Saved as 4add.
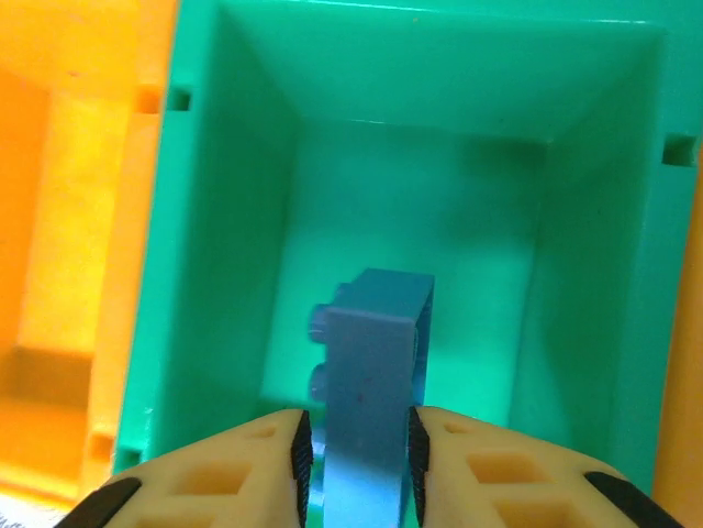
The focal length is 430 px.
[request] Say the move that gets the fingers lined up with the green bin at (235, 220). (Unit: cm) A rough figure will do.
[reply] 4 cm to the left and 3 cm up, roughly.
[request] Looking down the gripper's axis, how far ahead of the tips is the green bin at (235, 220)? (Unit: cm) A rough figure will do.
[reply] It's 5 cm.
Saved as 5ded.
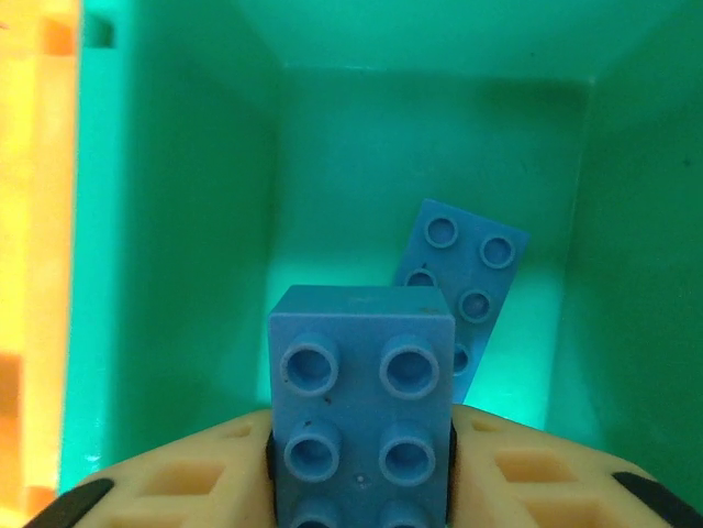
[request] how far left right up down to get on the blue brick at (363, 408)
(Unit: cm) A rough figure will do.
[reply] 0 cm to the right and 2 cm up, then it's aligned.
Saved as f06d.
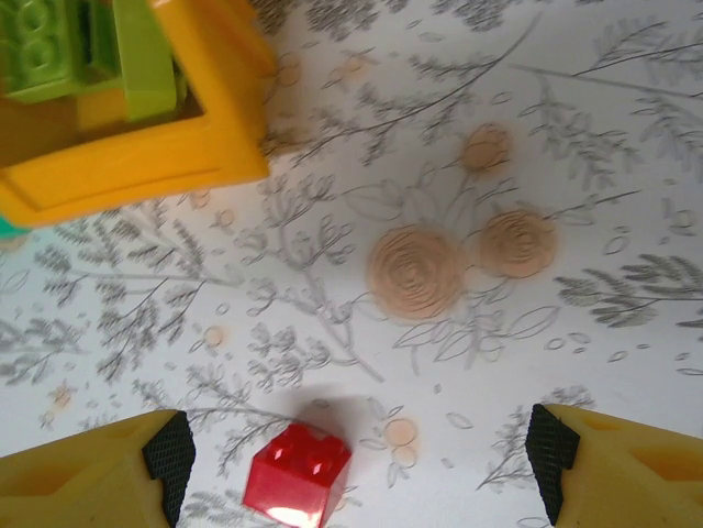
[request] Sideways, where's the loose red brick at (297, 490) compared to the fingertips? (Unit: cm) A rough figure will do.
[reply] 2 cm to the left, approximately.
